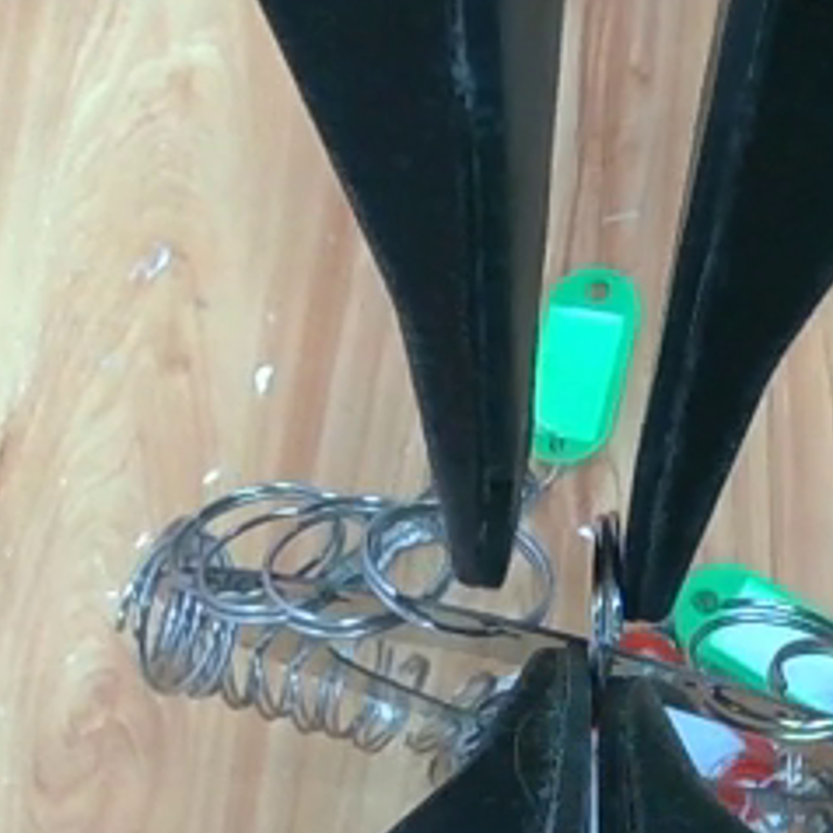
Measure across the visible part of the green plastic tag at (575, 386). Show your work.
Actual size ≈ 4.8 cm
Edge pixels: (556, 463), (605, 266)
Apparent size = √((605 − 556)² + (463 − 266)²) = 203 px
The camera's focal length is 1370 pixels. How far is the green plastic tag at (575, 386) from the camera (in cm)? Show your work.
Depth = focal length × actual size ÷ apparent size = 1370 × 4.8 ÷ 203 = 32.4 cm
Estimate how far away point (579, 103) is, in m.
0.333
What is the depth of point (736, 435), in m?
0.115
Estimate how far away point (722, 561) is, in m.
0.291
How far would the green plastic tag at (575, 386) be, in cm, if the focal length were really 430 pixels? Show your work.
Depth = focal length × actual size ÷ apparent size = 430 × 4.8 ÷ 203 = 10.2 cm
